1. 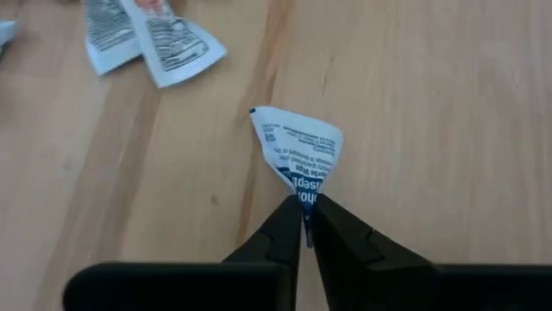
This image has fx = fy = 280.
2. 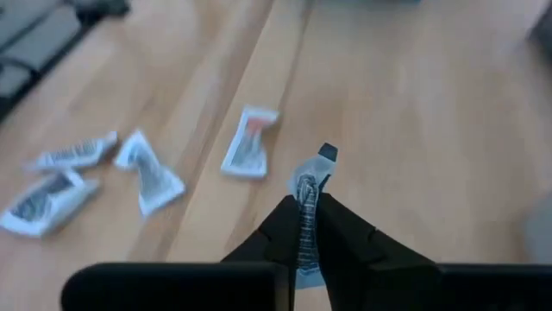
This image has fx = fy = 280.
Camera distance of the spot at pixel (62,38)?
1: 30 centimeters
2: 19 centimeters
1
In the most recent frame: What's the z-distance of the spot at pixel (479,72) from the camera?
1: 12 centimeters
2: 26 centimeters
2
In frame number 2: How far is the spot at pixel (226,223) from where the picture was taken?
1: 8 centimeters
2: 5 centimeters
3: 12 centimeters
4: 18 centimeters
4
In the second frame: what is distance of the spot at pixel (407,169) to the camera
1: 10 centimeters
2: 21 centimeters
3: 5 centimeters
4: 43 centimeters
2
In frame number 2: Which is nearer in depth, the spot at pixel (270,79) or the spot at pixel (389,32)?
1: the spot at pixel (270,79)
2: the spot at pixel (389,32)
1
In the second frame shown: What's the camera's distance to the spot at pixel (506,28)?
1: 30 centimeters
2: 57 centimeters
1
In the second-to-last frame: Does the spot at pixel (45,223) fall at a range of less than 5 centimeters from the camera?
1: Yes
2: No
2
